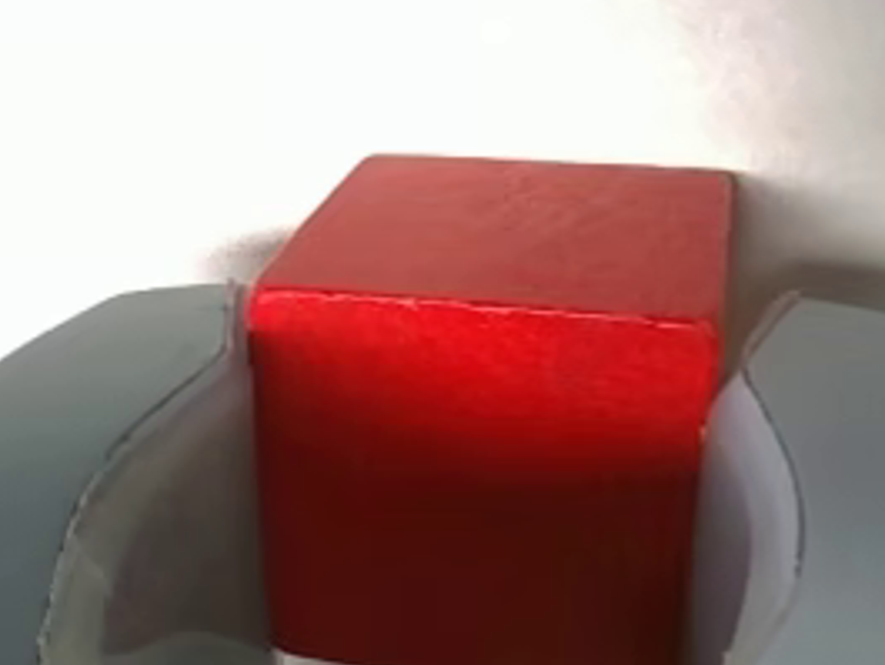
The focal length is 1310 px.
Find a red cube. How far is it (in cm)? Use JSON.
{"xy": [489, 466], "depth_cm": 11.1}
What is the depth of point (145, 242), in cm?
16.0
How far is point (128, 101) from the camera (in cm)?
15.2
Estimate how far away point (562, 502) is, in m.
0.11
